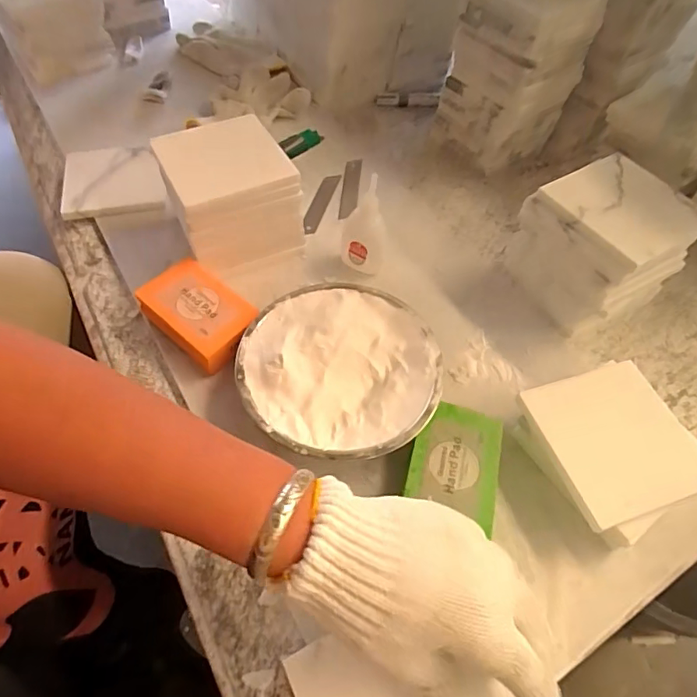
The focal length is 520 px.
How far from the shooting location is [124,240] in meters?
0.54

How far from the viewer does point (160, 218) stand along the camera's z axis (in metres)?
0.53

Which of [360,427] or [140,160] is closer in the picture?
[360,427]

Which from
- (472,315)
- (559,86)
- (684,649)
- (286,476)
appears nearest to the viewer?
(286,476)

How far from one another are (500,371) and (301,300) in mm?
176

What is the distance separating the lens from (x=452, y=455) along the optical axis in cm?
36.3

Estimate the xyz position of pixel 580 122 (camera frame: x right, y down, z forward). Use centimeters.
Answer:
(27.5, -26.9, 60.2)

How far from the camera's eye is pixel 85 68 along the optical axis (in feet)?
2.22

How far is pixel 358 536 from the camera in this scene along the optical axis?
0.840ft

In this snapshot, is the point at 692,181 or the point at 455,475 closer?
the point at 455,475

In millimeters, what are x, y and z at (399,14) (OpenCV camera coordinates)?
(62, -408, 611)

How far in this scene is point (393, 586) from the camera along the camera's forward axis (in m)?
0.25

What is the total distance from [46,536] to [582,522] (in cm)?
49.1

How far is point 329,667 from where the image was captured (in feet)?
1.02

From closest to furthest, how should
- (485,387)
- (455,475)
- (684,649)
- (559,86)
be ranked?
1. (455,475)
2. (485,387)
3. (559,86)
4. (684,649)

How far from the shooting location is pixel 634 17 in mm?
503

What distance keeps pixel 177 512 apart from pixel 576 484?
24.9 centimetres

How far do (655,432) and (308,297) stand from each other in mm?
272

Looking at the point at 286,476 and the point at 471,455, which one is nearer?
the point at 286,476

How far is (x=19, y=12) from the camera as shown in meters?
0.60

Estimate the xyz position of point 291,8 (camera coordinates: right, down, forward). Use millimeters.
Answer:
(-74, -443, 649)

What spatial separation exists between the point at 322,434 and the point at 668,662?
110.4 centimetres

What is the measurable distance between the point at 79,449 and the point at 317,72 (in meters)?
0.61
